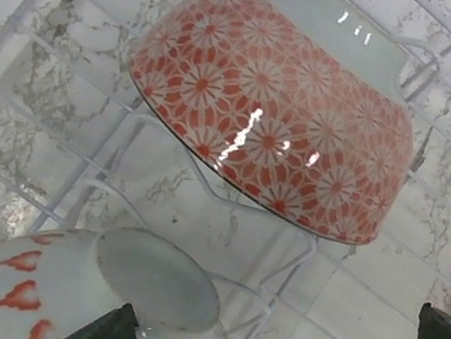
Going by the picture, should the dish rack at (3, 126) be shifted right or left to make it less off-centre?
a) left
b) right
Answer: b
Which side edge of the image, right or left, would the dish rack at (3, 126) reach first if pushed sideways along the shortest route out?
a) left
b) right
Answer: a
